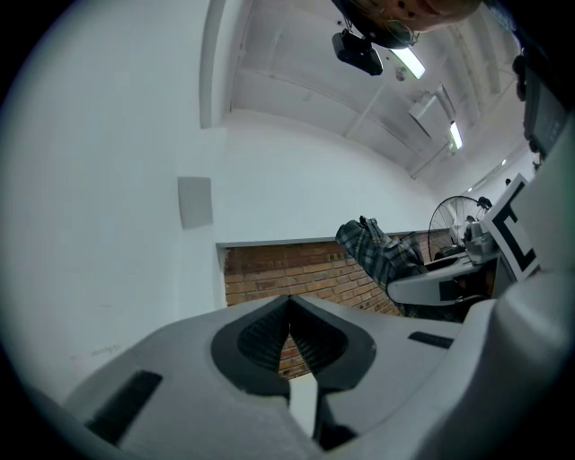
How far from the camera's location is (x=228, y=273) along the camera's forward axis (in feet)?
2.329

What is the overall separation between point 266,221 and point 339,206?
0.604 m

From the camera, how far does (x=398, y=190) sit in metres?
1.736

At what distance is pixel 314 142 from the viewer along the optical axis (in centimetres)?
139.8

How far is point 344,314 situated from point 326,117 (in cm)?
232.2

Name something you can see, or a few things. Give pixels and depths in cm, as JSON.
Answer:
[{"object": "umbrella", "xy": [378, 252], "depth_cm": 15.0}]

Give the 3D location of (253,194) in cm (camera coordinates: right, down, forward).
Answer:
(-21.2, -21.8, 80.4)

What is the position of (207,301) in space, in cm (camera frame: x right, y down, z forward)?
(-32.2, 28.5, 45.4)

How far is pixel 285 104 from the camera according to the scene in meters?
1.365

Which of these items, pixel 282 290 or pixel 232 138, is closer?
pixel 282 290

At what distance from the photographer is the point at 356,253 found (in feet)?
0.579

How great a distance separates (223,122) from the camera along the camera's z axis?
42.20 inches

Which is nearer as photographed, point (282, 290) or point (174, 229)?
point (174, 229)

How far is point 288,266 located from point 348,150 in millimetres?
1781

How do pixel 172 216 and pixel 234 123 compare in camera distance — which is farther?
pixel 234 123

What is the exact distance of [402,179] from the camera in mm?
2148

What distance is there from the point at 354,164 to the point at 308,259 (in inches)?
52.96

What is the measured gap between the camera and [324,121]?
164.4 centimetres
